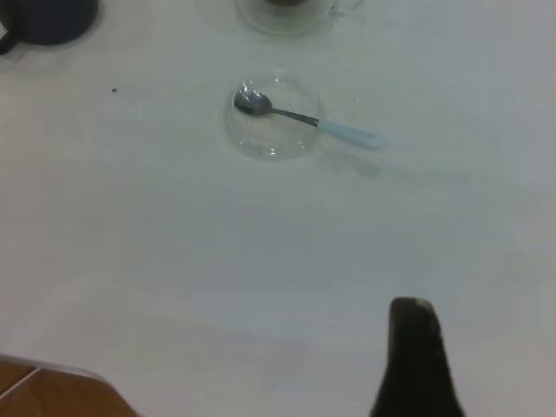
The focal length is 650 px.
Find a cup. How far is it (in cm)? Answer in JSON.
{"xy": [278, 4], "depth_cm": 59.7}
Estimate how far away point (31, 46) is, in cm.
61.3
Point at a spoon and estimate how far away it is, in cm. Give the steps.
Pixel: (251, 101)
Edges: (234, 96), (382, 146)
Apparent span = sqrt((382 - 234)^2 + (146 - 96)^2) = 156 px
Actual span: about 13.6 cm
Distance from the camera = focal length * actual span / apparent span = 650 * 13.6 / 156 = 56.7 cm
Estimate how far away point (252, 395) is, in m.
0.45
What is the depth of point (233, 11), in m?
0.64
